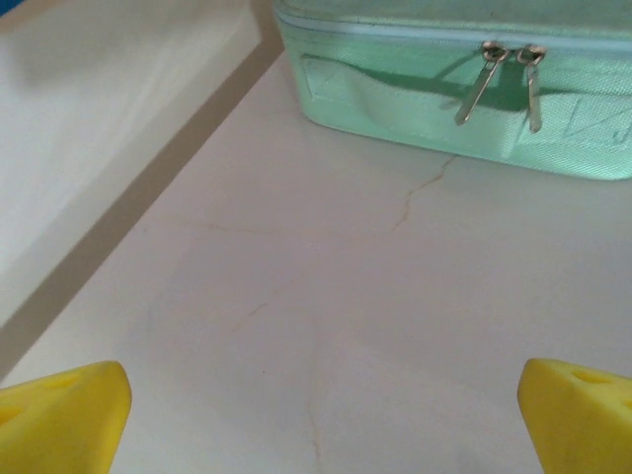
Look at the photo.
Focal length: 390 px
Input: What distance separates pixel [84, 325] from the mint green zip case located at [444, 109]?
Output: 25.8 cm.
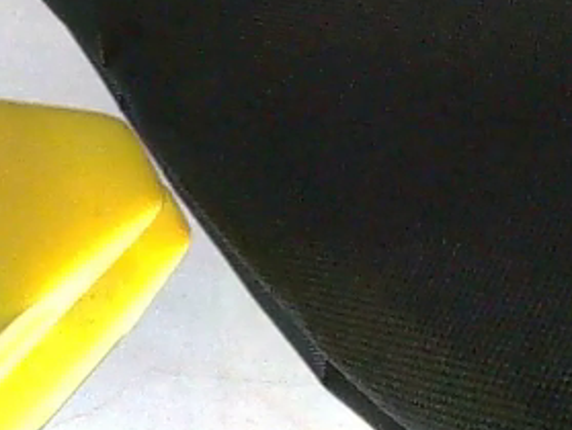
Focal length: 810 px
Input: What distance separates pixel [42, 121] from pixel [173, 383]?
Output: 16.4 cm.
